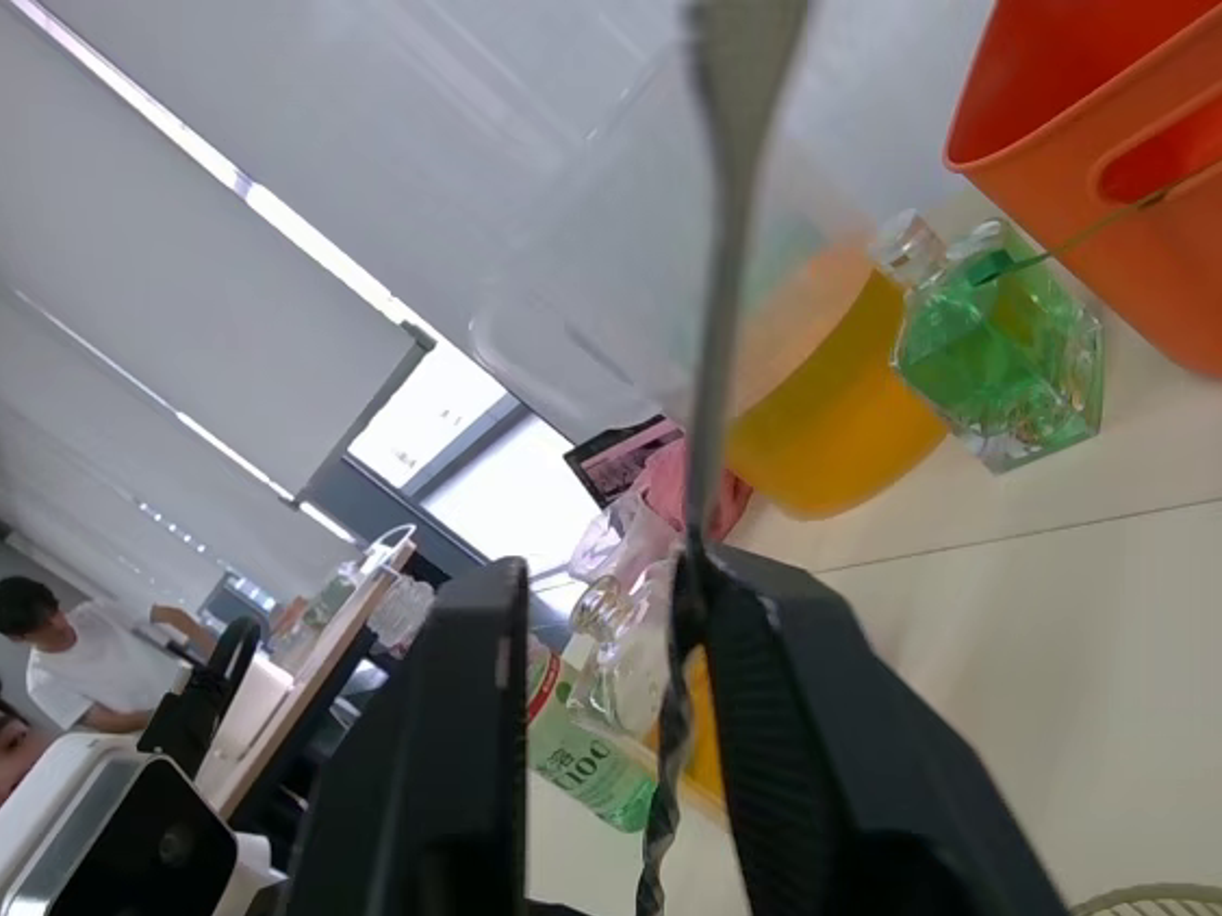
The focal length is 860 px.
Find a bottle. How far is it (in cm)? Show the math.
Position in the image: (999, 348)
Endpoints: (885, 229), (1085, 437)
Apparent size = sqrt((1085 - 885)^2 + (437 - 229)^2) = 289 px
True size ≈ 14.0 cm
Depth = focal length * true size / apparent size = 860 * 14.0 / 289 = 41.7 cm
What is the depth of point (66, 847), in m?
0.17
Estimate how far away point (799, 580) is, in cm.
8.3
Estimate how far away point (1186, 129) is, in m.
0.28
